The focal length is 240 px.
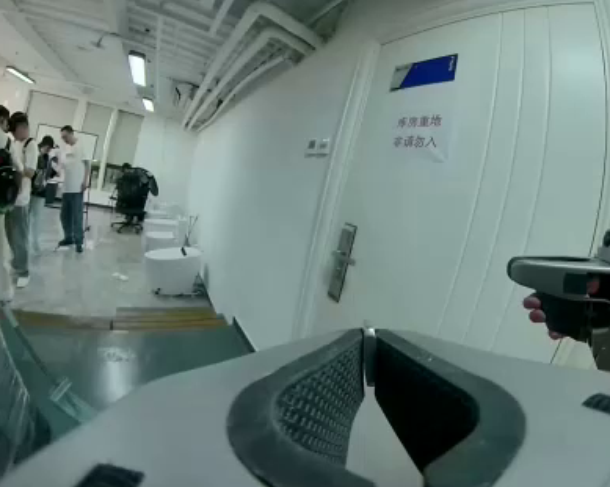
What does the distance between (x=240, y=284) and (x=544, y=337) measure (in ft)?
6.483

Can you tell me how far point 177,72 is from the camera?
2.912 metres

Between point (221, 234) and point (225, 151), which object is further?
point (225, 151)

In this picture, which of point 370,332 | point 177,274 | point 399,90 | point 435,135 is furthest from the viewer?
point 177,274

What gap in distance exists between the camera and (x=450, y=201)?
597 millimetres

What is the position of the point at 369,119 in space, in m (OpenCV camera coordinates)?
(0.256, -0.528, 0.893)

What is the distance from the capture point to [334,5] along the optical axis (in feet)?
3.235

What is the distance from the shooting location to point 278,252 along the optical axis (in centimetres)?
147.2

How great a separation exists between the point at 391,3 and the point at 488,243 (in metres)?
1.270

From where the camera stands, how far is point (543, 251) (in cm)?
38.6

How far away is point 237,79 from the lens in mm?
2373

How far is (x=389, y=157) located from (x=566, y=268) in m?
0.761

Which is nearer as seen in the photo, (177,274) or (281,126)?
(281,126)

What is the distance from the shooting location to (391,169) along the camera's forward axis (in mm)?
789

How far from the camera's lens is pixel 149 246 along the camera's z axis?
3588 millimetres

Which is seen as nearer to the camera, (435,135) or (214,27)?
(435,135)

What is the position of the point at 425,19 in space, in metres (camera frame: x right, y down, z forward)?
(0.441, -0.920, 0.625)

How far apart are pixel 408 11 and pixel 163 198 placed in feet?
19.662

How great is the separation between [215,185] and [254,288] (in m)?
2.003

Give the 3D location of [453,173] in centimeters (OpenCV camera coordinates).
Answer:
(43.6, -20.7, 58.7)

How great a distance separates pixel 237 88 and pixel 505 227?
9.287 ft

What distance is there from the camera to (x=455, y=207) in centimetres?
58.3

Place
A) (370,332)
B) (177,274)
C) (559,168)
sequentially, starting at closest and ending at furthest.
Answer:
(370,332) < (559,168) < (177,274)
